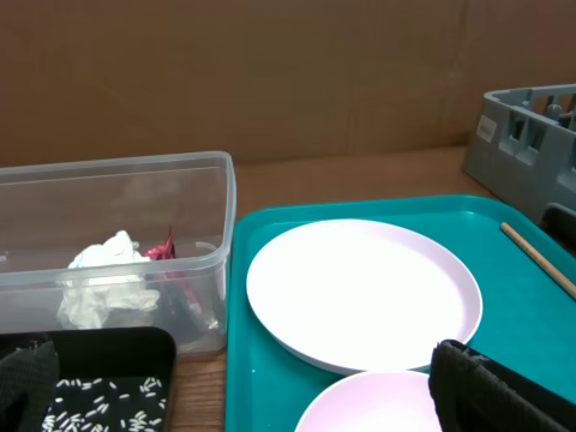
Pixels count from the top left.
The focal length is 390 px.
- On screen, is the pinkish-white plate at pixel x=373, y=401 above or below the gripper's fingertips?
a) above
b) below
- b
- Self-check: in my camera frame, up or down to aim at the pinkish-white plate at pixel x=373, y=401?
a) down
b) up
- a
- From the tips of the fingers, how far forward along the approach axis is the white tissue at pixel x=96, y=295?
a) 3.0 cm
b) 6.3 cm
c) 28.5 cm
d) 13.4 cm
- d
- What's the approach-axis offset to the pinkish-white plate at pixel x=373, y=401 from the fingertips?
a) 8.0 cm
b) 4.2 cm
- a
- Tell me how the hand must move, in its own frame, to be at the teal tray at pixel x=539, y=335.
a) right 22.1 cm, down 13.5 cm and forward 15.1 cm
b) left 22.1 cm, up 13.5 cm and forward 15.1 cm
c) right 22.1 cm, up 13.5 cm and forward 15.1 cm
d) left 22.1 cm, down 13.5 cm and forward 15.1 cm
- a
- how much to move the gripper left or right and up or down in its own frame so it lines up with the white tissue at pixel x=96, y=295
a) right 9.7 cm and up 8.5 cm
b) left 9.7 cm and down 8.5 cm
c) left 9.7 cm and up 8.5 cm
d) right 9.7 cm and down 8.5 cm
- b
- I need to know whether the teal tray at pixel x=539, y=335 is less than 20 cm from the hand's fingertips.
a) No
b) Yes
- a
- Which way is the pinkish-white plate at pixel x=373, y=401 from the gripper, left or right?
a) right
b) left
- a
